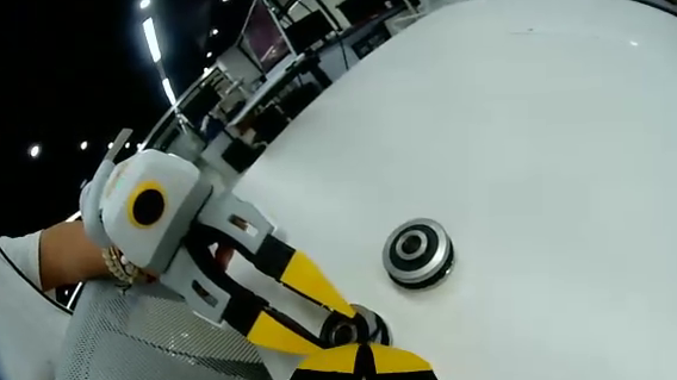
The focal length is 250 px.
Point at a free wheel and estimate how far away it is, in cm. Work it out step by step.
Location: (420, 251)
Edge pixels: (385, 270), (449, 238)
Size in pixels = sqrt((449 - 385)^2 + (270 - 238)^2) = 72 px
Physical size: about 4.2 cm
Distance = focal length * physical size / size in pixels = 250 * 4.2 / 72 = 14.6 cm
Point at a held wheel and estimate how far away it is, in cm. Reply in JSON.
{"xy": [360, 329], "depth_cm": 13.2}
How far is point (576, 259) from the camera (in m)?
0.102
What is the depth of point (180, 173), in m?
0.123
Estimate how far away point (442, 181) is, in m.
0.194
